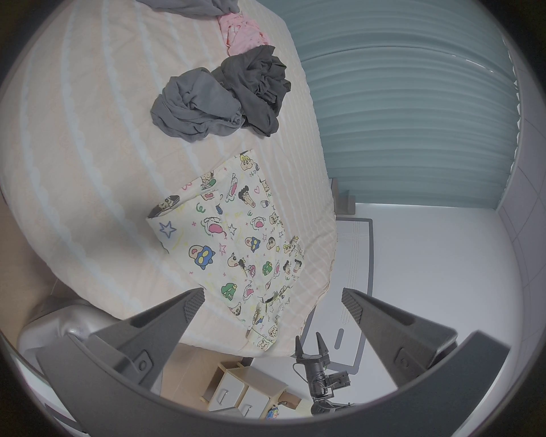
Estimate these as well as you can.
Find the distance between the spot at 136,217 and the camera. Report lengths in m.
0.166
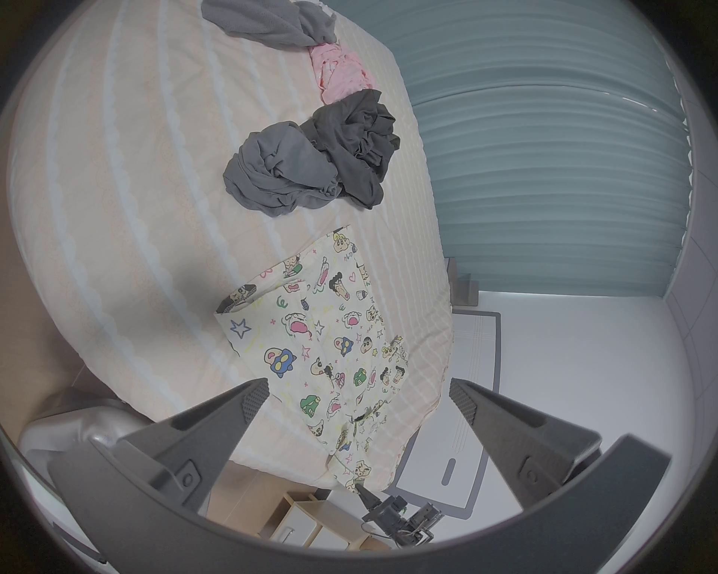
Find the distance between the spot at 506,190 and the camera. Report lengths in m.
1.095
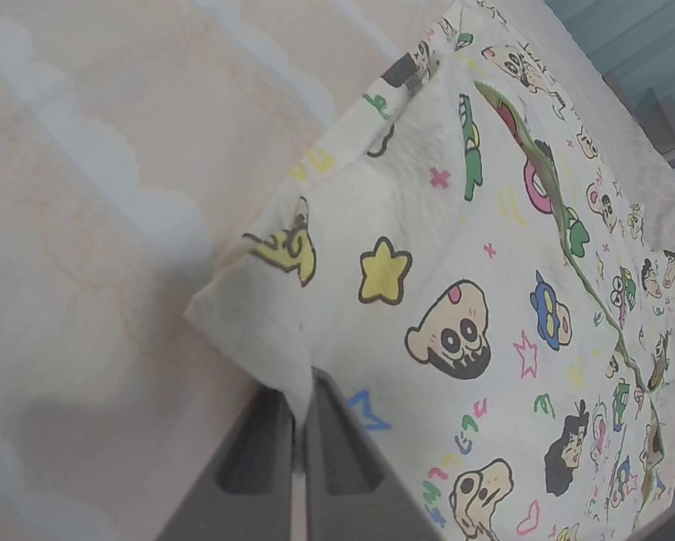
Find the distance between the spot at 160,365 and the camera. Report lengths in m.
0.072
